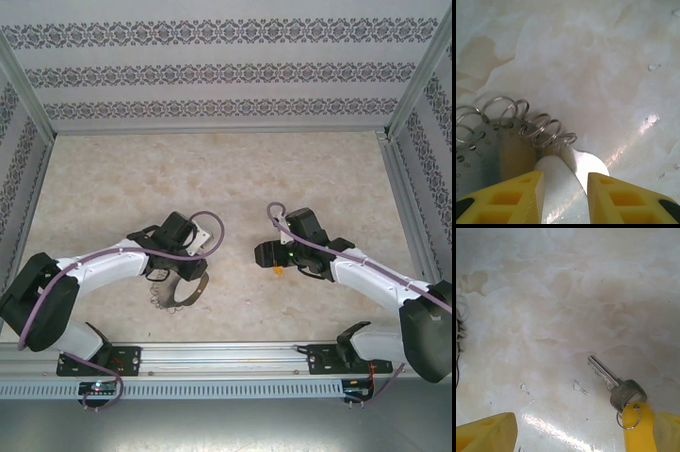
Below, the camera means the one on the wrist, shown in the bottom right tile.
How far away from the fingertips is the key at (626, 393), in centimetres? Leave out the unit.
6.0

